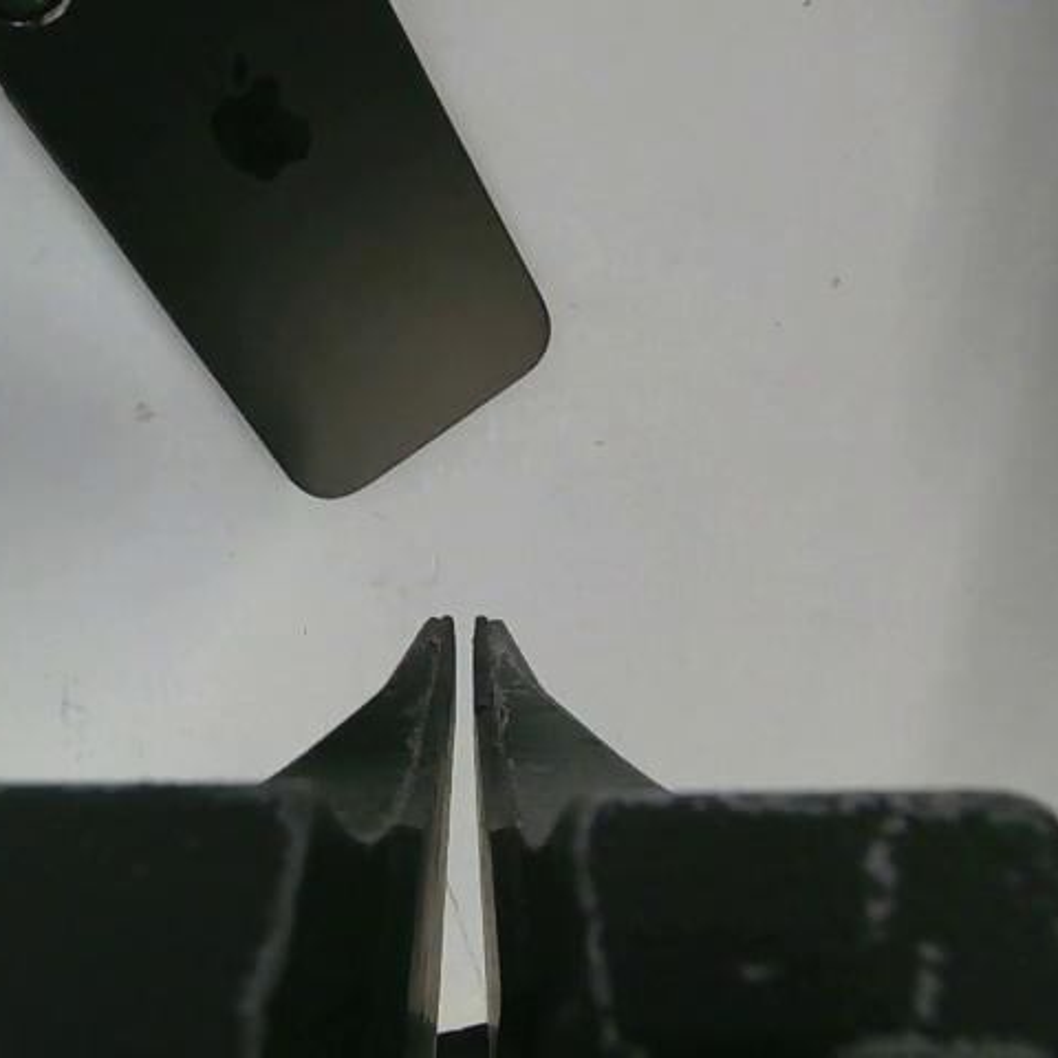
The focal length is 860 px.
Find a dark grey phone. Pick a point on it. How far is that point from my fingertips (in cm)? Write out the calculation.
Where the fingertips would meet: pixel (461, 626), depth ≈ 14.9 cm
Dark grey phone: pixel (263, 148), depth ≈ 17.0 cm
Ahead = object depth − fingertip depth = 17.0 − 14.9 = 2.1 cm
Right of the fingertips ≈ -3.9 cm
Down from the fingertips ≈ -9.2 cm
Distance = √(ahead² + right² + down²) = √(2.1² + (-3.9)² + (-9.2)²) = 10.2 cm
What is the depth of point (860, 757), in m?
0.292
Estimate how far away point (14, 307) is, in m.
0.169
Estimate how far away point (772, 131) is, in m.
0.212
